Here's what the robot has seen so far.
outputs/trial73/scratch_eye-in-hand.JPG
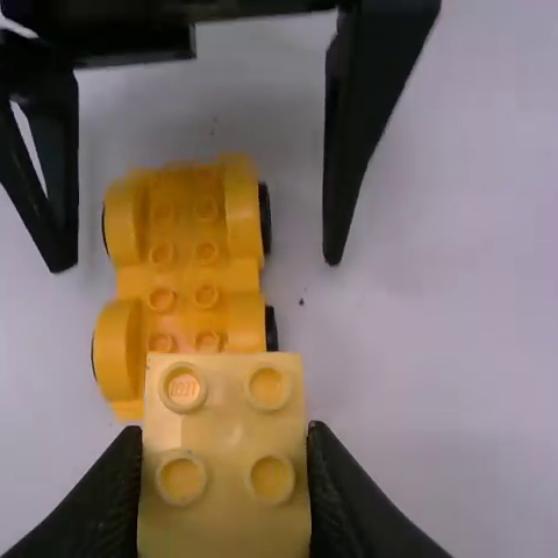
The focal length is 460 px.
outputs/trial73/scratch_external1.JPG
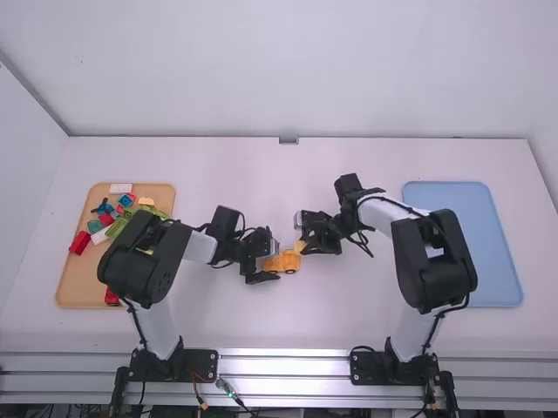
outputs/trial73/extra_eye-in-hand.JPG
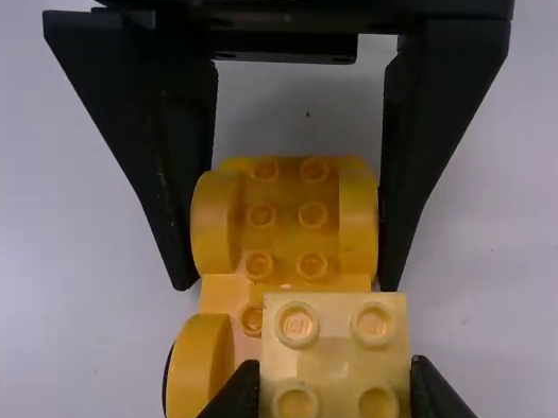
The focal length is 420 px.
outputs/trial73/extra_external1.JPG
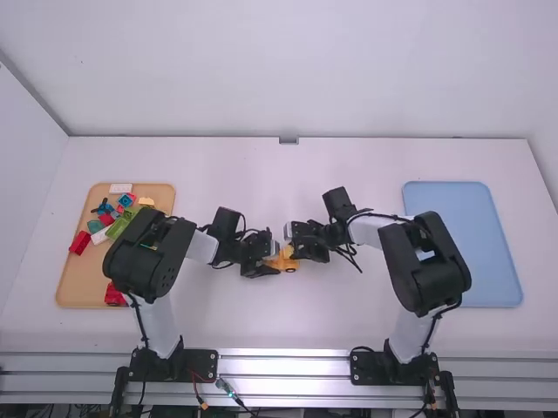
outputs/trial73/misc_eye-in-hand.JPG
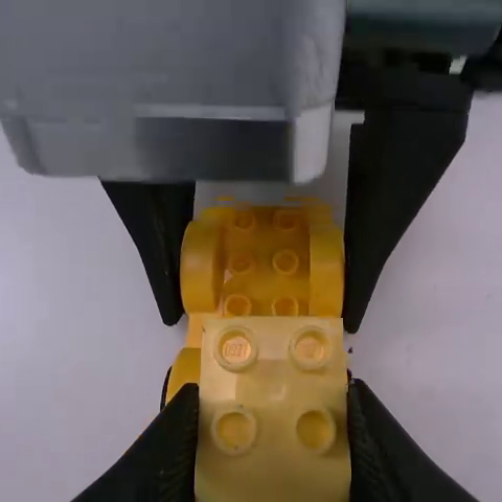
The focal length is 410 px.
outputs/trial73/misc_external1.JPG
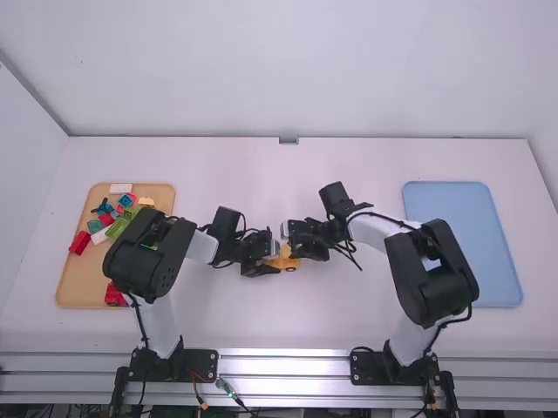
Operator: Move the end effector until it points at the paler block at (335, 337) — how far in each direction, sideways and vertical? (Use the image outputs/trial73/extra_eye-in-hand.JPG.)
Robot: Move 0.0 inches to the right and 0.5 inches up.
